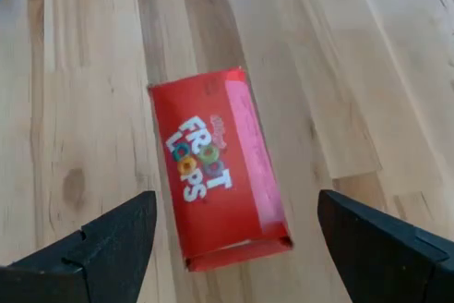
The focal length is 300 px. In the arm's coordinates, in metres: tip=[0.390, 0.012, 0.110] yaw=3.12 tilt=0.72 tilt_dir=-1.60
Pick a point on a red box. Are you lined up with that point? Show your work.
Red box: at (221, 167)
Where the gripper would land, going straight down: (241, 202)
Gap right in the picture ≈ -0.008 m
Gap up in the picture ≈ 0.010 m
Picture right, in the arm's axes = (cos(yaw), sin(yaw)) = (cos(3.12), sin(3.12)) = (-1.000, 0.022)
Picture up, in the arm's axes = (-sin(yaw), cos(yaw)) = (-0.022, -1.000)
Move = gap right × picture right + gap up × picture up = -0.008 × (-1.000, 0.022) + 0.010 × (-0.022, -1.000) = (0.008, -0.010) m
Target = tip + move = (0.390, 0.012) + (0.008, -0.010) = (0.398, 0.002) m
Distance to move = √(0.008² + (-0.010)²) = 0.013 m
Lined up (within 0.02 m)? 0.013 < 0.02, so yes
